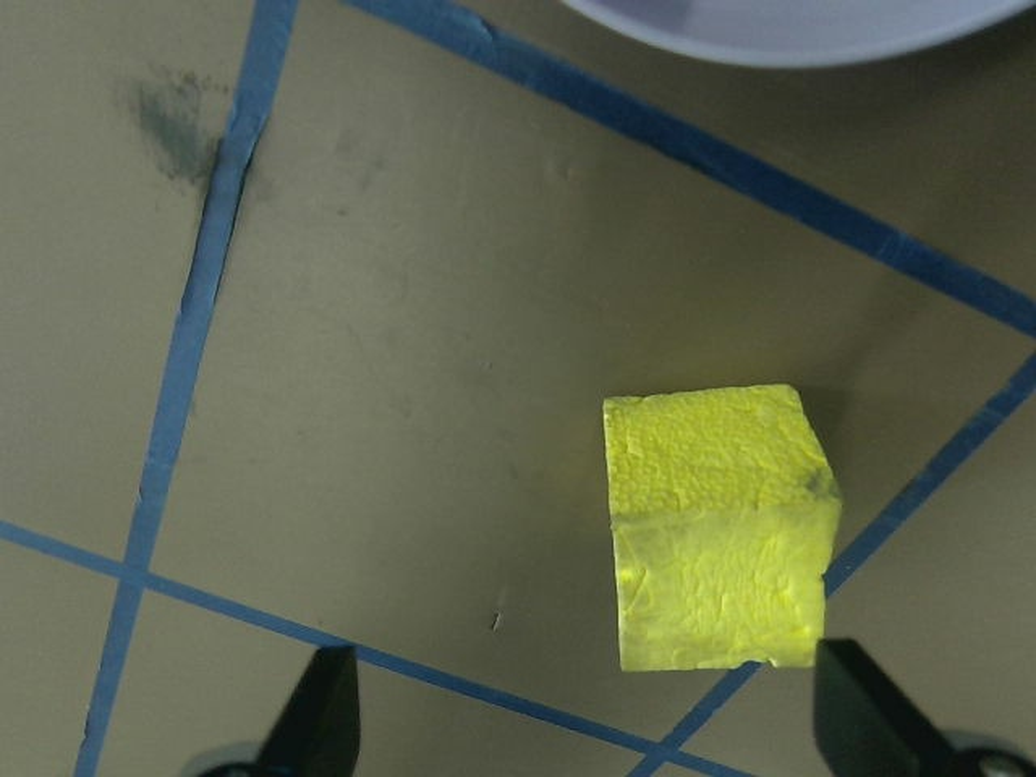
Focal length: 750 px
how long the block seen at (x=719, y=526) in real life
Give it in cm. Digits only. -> 7.7
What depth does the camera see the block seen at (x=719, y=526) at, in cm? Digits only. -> 18.1
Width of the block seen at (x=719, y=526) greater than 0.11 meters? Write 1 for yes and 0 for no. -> 0
